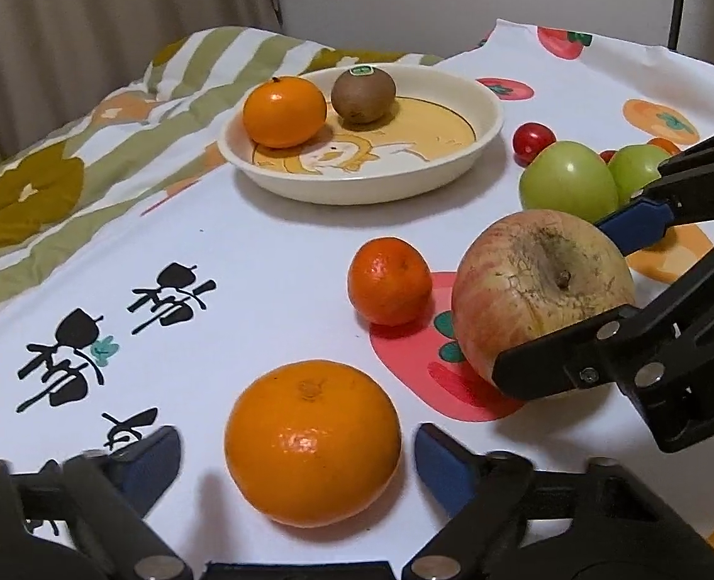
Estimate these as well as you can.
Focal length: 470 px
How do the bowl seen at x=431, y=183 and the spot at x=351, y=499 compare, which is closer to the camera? the spot at x=351, y=499
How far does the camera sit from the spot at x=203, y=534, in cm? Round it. around 15 centimeters
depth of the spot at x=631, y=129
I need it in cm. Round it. around 34 centimeters
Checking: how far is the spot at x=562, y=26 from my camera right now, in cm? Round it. around 80 centimeters
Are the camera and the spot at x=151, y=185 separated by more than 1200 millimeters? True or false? false
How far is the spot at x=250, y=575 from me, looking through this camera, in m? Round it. around 0.06 meters
